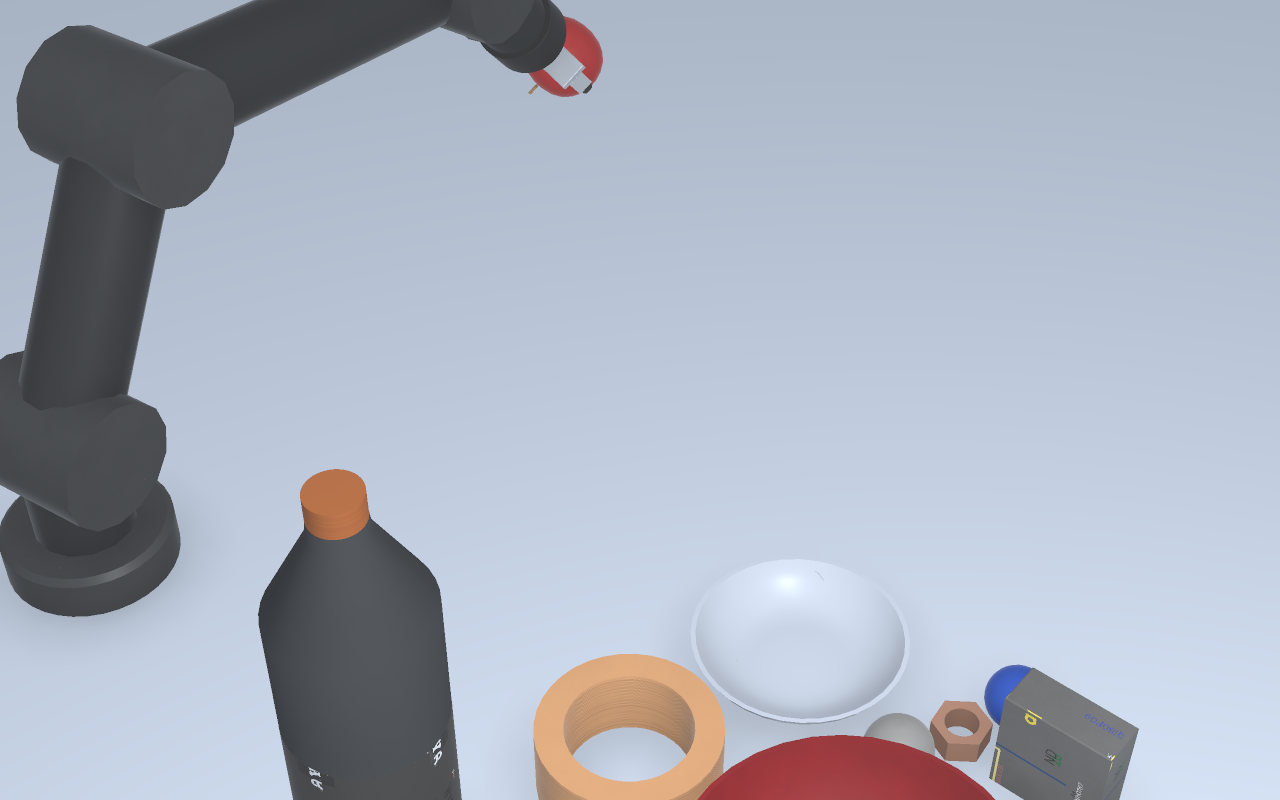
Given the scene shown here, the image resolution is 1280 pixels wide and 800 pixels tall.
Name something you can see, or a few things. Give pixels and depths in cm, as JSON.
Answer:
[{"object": "bottle", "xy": [358, 657], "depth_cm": 90.1}]

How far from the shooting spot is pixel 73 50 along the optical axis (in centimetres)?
112.4

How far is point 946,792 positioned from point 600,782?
0.193m

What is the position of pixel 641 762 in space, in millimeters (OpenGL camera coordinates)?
(1, -216, -1154)

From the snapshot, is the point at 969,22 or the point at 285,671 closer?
the point at 285,671

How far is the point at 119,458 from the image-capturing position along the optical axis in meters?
1.185

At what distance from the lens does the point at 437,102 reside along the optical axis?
1.674 meters

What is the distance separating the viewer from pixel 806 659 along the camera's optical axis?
1.208 m

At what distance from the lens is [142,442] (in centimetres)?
119.9

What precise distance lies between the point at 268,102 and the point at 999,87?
0.738 m

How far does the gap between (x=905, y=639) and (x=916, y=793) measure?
12.5 cm

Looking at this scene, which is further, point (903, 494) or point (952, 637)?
point (903, 494)

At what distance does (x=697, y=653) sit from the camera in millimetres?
1181

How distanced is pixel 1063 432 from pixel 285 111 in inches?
28.53

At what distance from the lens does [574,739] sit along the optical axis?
115.1 cm

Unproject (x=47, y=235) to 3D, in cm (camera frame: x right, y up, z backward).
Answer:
(-35.3, 9.8, -115.4)

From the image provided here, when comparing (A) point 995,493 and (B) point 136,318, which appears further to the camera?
(A) point 995,493

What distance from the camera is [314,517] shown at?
0.875 m
